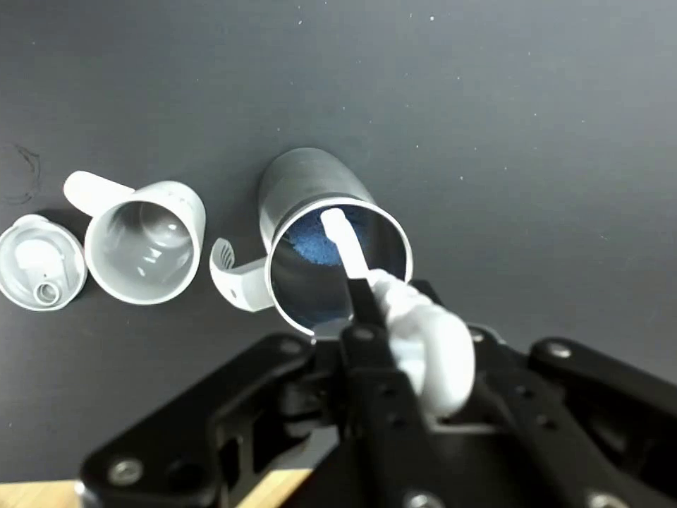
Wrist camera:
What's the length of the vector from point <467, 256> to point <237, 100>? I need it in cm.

roughly 28.3 centimeters

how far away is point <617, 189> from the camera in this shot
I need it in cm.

I'd estimate 56.0 centimeters.

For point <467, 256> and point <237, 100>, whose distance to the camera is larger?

Farther: point <467, 256>

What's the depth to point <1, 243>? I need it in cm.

Estimated at 46.9 centimeters.

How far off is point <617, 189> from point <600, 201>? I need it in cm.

About 2.0 centimeters, straight-line.

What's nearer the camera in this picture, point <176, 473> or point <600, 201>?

Point <176, 473> is in front.

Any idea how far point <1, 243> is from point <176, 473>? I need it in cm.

About 48.8 centimeters, straight-line.

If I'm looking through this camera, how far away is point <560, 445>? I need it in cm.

I'd say 8.6 centimeters.

